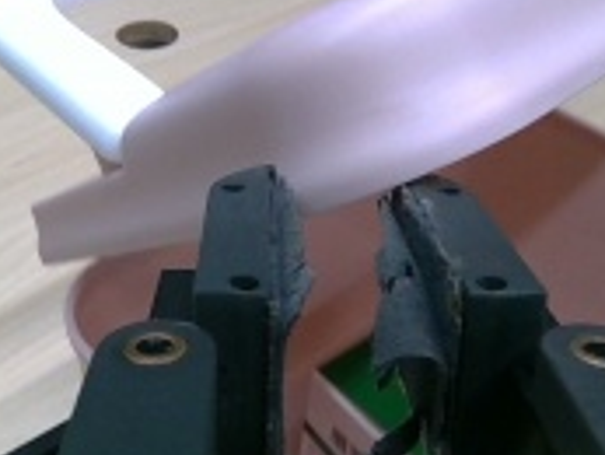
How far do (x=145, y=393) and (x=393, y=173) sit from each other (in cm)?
5.3

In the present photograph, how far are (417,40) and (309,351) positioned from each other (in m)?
0.27

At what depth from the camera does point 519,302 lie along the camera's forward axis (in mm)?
76

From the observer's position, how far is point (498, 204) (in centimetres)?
35.9

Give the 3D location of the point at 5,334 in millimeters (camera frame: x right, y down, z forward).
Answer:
(-145, 52, 366)

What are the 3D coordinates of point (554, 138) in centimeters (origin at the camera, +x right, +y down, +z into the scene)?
(10.6, -3.8, 32.3)

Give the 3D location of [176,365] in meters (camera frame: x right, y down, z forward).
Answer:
(-0.011, 0.012, 0.067)

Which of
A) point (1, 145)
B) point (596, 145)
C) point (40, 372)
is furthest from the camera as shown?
point (1, 145)

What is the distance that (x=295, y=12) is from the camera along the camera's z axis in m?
0.65

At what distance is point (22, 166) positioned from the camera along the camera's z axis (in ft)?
1.52

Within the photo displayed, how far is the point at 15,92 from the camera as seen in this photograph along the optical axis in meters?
0.52

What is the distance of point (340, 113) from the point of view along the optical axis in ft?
0.34

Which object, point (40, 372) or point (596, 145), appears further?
point (40, 372)

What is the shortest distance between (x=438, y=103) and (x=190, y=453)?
63 millimetres

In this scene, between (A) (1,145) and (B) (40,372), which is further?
(A) (1,145)

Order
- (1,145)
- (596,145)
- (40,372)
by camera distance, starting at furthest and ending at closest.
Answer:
(1,145)
(40,372)
(596,145)

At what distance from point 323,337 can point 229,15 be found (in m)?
0.36

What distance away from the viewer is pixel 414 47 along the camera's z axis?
4.01 inches

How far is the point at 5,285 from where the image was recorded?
0.39 meters

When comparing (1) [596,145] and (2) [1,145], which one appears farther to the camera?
(2) [1,145]

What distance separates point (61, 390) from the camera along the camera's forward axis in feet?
1.14

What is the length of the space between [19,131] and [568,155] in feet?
1.12

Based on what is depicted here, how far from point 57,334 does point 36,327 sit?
0.01 metres
